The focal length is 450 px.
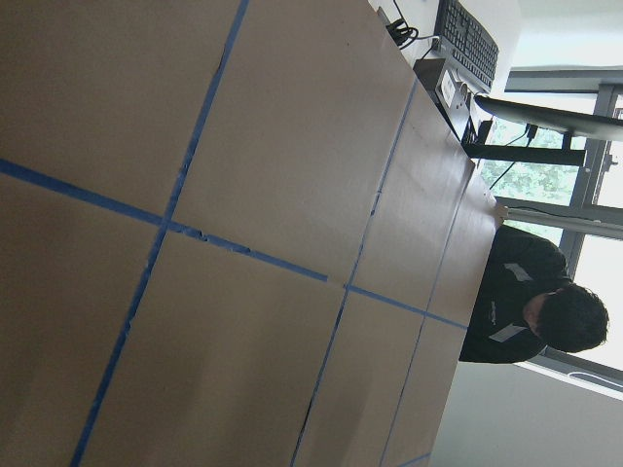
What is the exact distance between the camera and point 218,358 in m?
0.55

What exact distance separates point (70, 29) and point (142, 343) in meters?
0.29

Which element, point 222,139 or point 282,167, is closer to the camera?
point 222,139

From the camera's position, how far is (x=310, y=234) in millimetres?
649

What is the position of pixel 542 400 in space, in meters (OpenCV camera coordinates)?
(1.073, 0.765, 2.100)

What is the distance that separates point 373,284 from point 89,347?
532mm

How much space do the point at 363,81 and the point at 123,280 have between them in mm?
454

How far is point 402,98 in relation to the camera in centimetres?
78.8

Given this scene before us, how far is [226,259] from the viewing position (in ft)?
1.73

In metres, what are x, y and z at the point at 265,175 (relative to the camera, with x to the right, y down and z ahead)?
(-0.057, -0.074, 0.550)

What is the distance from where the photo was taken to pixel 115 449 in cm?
45.5

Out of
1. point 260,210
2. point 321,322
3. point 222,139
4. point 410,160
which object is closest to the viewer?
point 222,139

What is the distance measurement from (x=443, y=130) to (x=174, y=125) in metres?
0.67

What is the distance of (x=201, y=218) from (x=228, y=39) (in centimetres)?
18.8

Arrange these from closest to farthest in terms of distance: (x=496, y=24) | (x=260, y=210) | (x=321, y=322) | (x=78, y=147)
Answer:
(x=78, y=147) → (x=260, y=210) → (x=321, y=322) → (x=496, y=24)

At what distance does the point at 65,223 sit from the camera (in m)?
0.37

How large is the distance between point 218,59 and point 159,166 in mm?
128

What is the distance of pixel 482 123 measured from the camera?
4.736ft

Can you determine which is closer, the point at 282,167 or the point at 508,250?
the point at 282,167

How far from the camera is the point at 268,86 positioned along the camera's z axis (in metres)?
0.52

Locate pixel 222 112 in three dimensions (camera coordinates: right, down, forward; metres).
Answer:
(-0.095, -0.131, 0.479)

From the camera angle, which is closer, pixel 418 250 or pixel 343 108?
pixel 343 108

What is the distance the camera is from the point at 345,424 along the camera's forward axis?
0.86 metres
